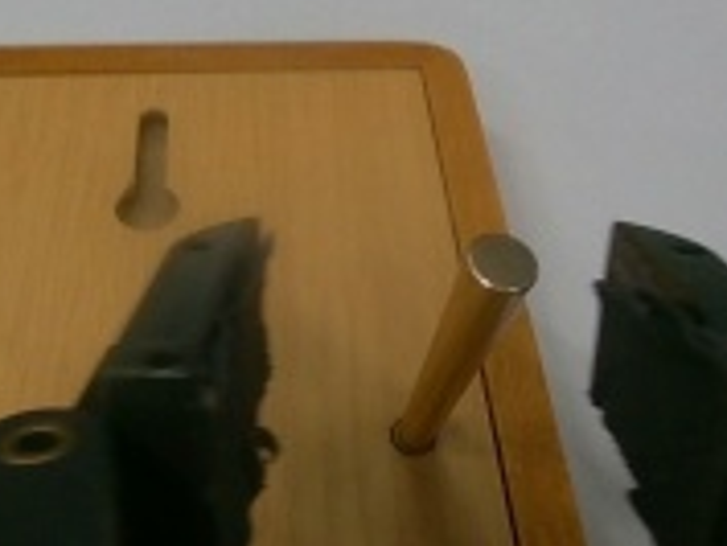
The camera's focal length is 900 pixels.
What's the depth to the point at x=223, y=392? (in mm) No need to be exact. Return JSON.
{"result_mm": 76}
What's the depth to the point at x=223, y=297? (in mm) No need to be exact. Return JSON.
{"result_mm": 84}
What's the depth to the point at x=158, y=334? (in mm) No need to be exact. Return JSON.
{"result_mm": 77}
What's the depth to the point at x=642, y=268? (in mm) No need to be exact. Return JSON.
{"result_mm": 86}
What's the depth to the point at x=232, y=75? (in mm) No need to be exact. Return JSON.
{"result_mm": 167}
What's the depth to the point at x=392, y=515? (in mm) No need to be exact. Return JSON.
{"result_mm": 117}
